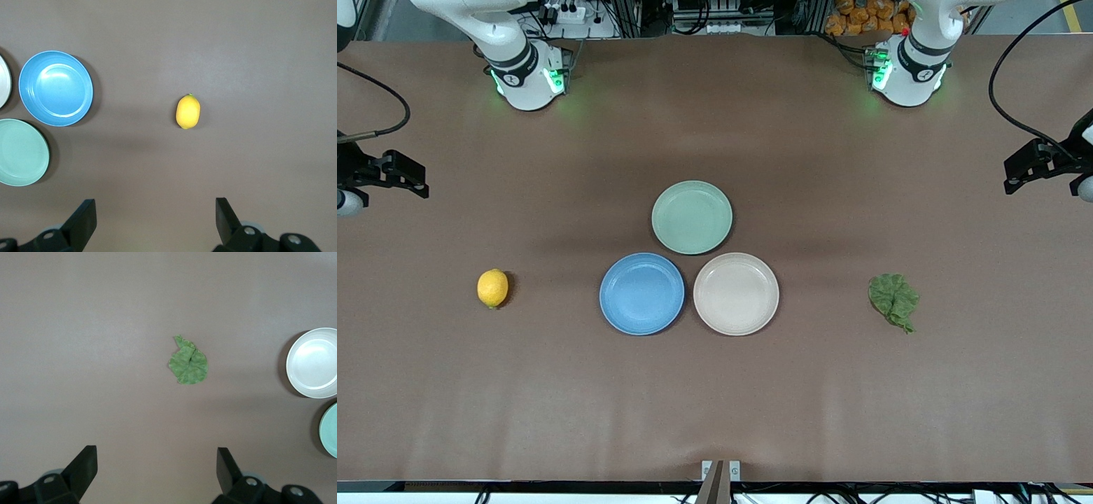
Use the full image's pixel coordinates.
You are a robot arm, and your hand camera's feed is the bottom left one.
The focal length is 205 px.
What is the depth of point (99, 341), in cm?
59.1
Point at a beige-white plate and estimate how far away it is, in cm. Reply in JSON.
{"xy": [314, 361], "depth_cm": 57.9}
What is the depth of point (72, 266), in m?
0.567
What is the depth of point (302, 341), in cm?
56.7
